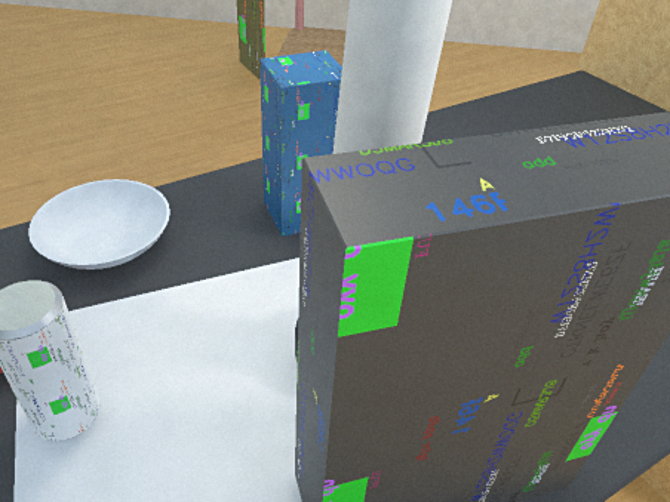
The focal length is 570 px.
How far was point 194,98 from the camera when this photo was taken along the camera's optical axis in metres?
2.372

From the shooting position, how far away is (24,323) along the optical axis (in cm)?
37.0

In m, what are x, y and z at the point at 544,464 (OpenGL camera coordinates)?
(0.144, -0.146, -0.410)

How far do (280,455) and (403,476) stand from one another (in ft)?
0.448

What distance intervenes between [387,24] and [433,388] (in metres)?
0.194

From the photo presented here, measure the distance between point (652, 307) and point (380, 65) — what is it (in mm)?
194

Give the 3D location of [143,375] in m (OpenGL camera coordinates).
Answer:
(-0.170, -0.109, -0.505)

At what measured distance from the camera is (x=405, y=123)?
0.345 metres

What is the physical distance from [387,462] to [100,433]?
254mm

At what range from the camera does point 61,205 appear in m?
0.632

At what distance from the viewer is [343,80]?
13.62 inches

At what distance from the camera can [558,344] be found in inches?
11.95

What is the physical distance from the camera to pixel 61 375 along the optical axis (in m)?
0.408

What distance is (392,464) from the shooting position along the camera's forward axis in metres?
0.340

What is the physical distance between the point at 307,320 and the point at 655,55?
884 millimetres

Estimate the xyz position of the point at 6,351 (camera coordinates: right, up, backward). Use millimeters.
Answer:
(-218, -67, -374)

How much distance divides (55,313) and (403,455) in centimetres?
24.5

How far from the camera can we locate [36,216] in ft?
1.972
